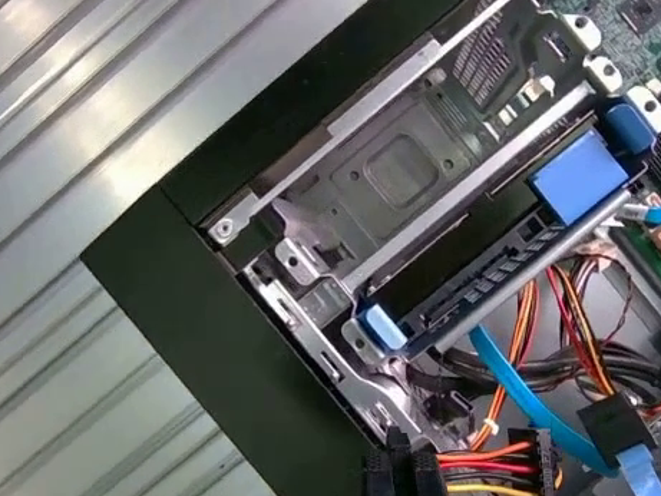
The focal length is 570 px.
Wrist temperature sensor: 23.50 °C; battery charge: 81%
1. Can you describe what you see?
I see the inside of an open computer case with a metal drive bay, blue plastic parts and a tangle of coloured cables, resting on a ridged, silvery surface.
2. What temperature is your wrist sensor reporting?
23.50 °C
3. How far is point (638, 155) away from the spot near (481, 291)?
0.069 m
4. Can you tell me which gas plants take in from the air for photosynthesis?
Carbon dioxide
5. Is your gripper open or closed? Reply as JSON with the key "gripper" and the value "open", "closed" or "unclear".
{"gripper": "unclear"}
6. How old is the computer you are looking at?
I can't tell from the photo.
